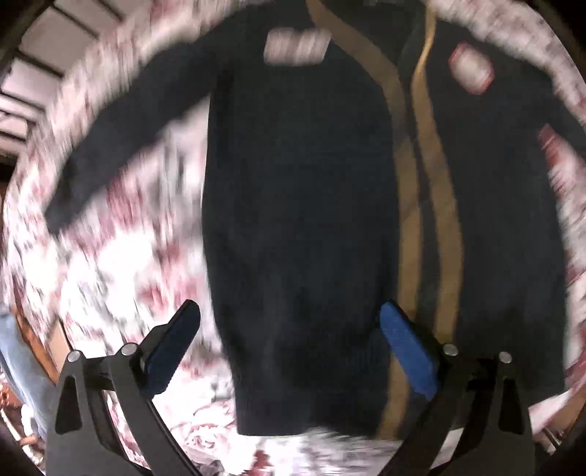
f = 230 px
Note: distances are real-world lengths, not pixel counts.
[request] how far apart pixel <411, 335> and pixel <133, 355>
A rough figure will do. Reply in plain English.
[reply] Looks like 4 inches.
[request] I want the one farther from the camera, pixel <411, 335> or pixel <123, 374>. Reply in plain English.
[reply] Pixel <411, 335>.
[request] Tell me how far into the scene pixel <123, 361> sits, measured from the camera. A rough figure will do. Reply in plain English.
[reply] Depth: 2 inches.
